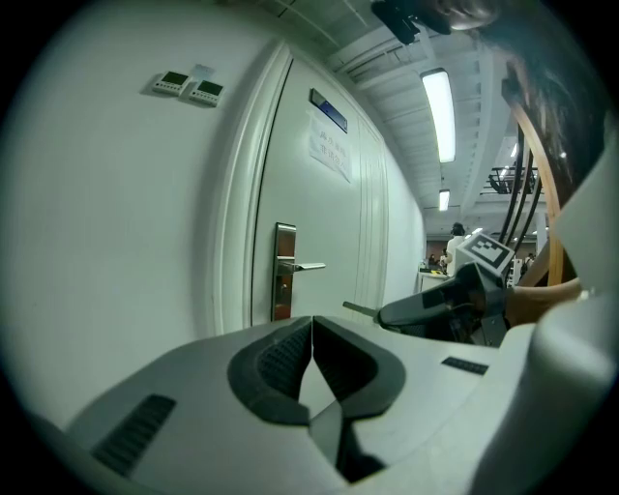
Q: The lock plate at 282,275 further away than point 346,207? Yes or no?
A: No
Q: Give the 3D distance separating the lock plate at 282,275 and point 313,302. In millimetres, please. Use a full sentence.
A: The vector from the lock plate at 282,275 to point 313,302 has a length of 192 mm.
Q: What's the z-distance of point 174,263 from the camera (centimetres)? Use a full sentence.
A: The z-distance from the camera to point 174,263 is 24.3 cm.
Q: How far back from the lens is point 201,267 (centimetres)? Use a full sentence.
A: Measured from the camera, point 201,267 is 28.3 cm away.
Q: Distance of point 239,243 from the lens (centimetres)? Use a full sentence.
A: The range from the camera to point 239,243 is 33.7 cm.
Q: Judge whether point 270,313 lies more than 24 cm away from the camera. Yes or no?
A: Yes
